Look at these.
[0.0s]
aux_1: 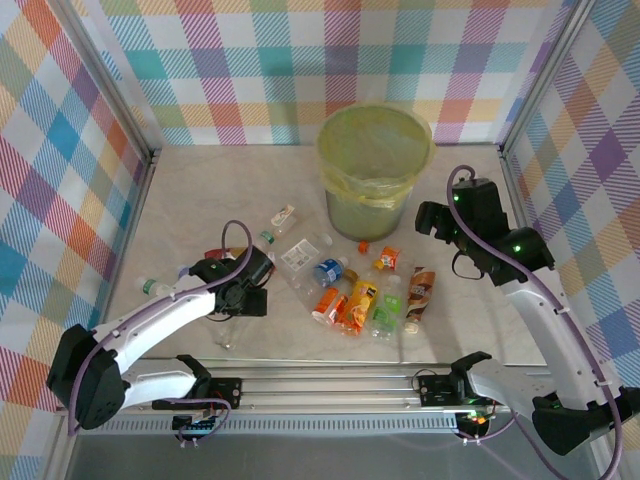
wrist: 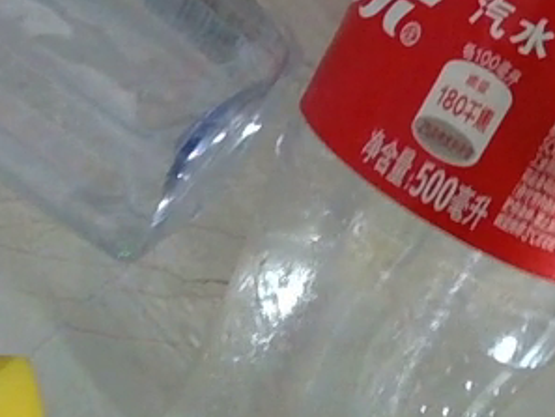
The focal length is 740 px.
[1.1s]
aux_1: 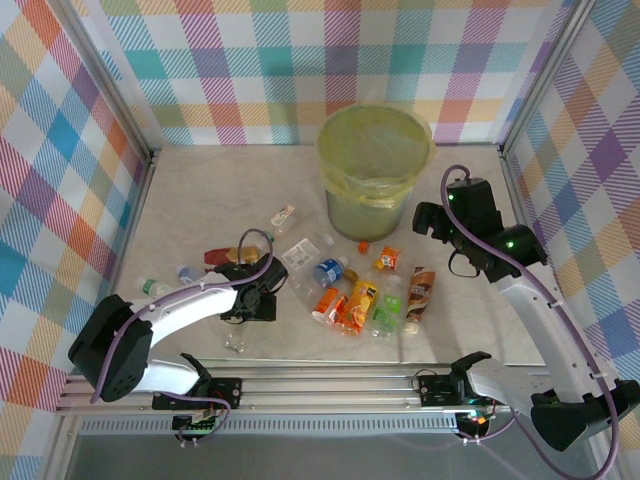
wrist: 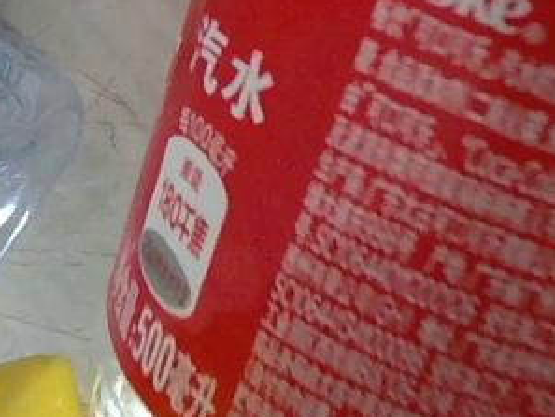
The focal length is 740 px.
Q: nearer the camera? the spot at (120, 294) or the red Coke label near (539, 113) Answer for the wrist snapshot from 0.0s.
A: The red Coke label near (539, 113).
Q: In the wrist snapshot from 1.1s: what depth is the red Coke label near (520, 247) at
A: 5.3 cm.
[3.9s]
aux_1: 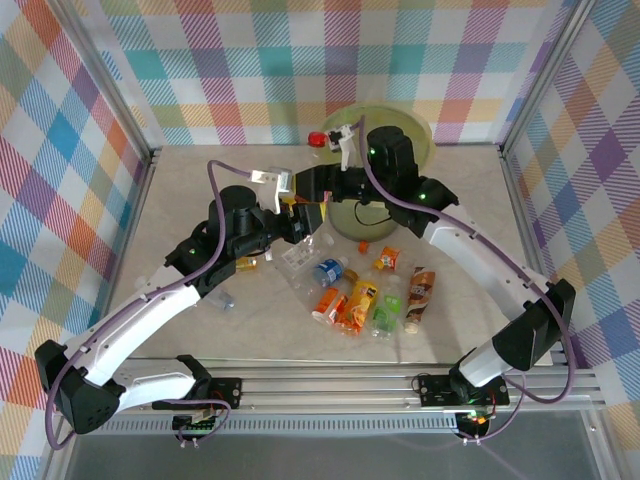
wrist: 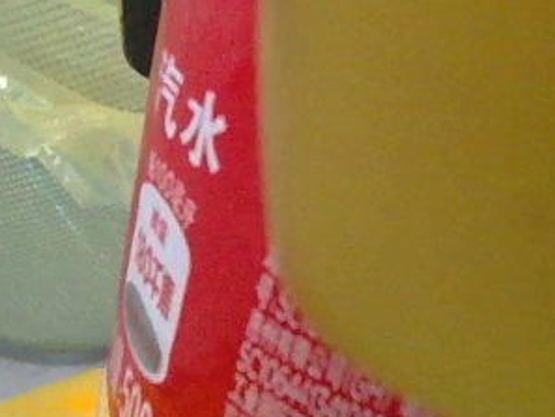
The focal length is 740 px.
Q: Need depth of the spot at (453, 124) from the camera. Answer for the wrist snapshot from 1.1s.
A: 5.2 cm.
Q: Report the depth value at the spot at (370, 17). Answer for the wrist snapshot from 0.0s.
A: 10.6 cm.
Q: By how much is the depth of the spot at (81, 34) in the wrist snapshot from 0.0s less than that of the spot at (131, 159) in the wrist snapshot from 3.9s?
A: 9.8 cm.
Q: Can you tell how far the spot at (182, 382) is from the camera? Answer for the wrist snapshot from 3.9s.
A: 6.2 cm.
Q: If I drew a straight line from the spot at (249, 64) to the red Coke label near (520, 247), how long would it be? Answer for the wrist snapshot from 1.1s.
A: 2.6 cm.
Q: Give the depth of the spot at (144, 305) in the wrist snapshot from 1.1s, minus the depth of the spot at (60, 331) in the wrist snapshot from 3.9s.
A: -31.6 cm.
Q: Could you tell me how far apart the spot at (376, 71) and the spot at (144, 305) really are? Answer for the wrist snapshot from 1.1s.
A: 3.2 cm.
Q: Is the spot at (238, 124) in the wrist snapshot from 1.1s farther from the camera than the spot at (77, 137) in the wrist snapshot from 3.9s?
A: No.
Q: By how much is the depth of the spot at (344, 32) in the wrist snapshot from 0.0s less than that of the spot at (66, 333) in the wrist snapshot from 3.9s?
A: 27.6 cm.
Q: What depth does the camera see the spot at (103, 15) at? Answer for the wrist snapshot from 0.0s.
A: 14.6 cm.
